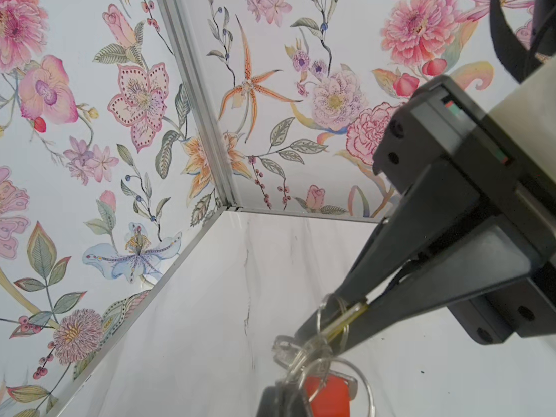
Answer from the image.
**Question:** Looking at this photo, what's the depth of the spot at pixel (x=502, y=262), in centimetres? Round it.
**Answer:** About 11 centimetres

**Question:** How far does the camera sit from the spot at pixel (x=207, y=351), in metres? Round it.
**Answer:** About 0.55 metres

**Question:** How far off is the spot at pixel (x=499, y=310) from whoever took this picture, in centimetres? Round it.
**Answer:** About 15 centimetres

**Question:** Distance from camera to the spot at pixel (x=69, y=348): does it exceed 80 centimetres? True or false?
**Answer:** False

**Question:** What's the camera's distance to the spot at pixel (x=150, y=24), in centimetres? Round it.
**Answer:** About 70 centimetres

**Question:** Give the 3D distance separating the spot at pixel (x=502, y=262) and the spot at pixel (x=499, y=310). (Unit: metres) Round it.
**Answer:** About 0.05 metres

